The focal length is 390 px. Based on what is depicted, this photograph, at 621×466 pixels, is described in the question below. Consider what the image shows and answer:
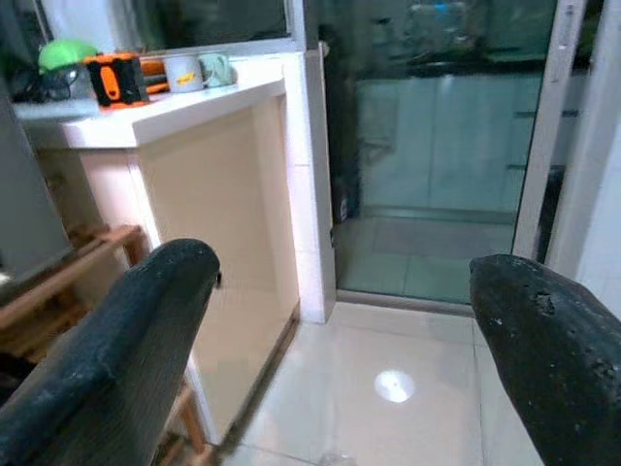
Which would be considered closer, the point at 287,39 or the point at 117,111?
the point at 117,111

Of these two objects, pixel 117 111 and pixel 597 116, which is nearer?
pixel 117 111

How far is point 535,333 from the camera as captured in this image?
0.240ft

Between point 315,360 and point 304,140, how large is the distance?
0.629 meters

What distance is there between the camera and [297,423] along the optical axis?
3.184 ft

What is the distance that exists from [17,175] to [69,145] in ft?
0.416

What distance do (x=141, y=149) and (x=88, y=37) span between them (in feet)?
2.258

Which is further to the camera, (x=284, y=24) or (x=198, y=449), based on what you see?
(x=284, y=24)

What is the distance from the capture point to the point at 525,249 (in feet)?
3.510

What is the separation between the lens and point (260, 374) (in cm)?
102.5

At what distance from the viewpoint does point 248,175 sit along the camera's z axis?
0.892 m

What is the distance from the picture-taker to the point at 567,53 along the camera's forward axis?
86.5cm

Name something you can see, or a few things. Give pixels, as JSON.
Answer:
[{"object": "glass door", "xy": [437, 183]}, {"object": "white counter", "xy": [194, 102]}]

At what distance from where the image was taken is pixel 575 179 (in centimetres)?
92.2

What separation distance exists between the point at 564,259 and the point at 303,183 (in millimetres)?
704

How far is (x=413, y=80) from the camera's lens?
1030 millimetres

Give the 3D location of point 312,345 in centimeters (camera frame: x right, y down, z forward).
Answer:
(0.7, 35.7, 120.5)

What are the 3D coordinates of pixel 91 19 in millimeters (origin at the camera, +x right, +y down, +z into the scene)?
(-565, -539, 1011)
